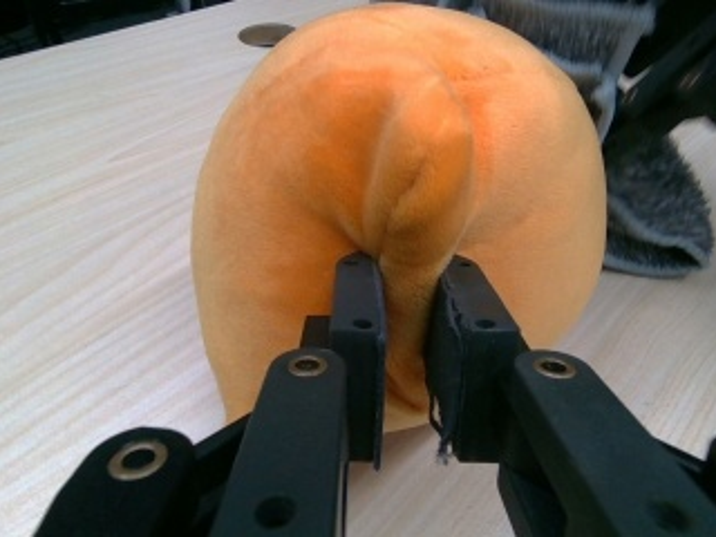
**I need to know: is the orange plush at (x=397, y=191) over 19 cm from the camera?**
no

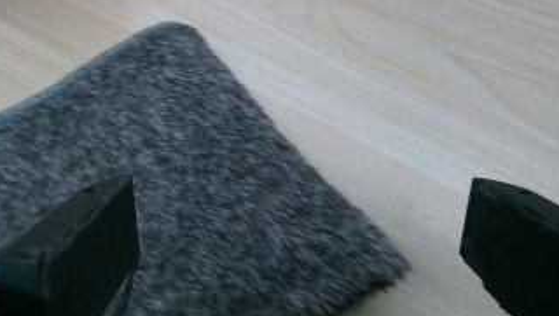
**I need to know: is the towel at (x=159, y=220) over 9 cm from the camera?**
yes

